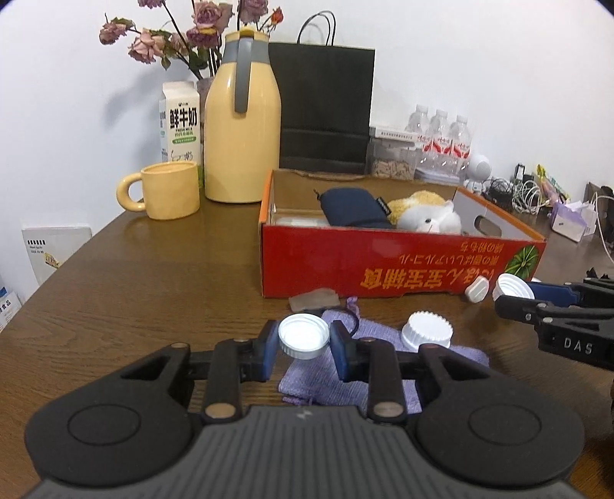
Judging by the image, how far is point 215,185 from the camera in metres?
0.47

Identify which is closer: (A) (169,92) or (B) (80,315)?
(B) (80,315)

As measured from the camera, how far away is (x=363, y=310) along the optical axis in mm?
244

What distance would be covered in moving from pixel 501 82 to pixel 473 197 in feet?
1.84

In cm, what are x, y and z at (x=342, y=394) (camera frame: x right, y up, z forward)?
(2.2, -8.2, 15.6)

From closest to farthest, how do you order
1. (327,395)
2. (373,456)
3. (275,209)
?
(373,456), (327,395), (275,209)

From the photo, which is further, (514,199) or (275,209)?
(514,199)

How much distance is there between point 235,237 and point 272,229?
15.8cm

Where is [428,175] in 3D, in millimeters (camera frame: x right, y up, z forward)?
(284, 188, 603)

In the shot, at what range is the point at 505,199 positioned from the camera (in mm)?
667

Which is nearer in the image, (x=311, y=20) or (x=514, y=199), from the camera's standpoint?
(x=311, y=20)

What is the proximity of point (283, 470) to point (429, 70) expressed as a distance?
0.83 metres

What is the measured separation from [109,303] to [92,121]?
0.71 metres

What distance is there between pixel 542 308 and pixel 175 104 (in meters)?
0.62

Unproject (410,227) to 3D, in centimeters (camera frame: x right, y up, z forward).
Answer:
(11.7, 3.3, 30.4)

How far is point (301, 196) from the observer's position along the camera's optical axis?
43.5 cm

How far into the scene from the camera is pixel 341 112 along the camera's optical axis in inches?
21.53

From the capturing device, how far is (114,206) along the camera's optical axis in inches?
28.26

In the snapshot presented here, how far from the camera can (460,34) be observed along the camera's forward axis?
525mm

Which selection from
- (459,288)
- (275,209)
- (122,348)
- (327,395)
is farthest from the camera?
(275,209)

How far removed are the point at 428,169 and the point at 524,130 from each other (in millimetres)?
433

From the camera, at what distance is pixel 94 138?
0.61 metres

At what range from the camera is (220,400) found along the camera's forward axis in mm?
63
